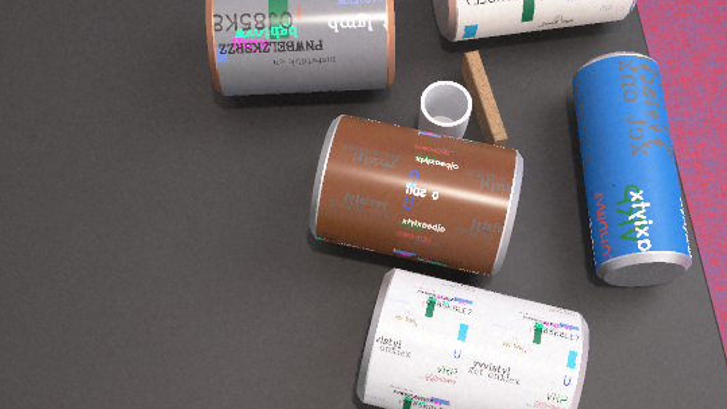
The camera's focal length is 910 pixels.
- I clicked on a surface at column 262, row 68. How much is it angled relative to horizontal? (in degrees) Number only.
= 66
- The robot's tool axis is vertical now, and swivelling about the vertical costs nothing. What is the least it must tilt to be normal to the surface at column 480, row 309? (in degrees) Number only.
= 29
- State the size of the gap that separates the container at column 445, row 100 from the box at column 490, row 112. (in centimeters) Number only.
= 1.1
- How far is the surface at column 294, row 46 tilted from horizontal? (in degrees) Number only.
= 46
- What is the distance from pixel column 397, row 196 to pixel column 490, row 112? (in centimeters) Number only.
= 10.9
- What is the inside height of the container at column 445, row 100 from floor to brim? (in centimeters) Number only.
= 3.8
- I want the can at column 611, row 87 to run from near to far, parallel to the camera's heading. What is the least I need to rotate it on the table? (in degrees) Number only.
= 3
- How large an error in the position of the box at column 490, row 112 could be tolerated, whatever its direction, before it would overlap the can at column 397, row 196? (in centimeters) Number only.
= 1.8
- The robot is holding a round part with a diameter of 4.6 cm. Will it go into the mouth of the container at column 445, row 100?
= no
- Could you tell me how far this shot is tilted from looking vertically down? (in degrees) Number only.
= 23
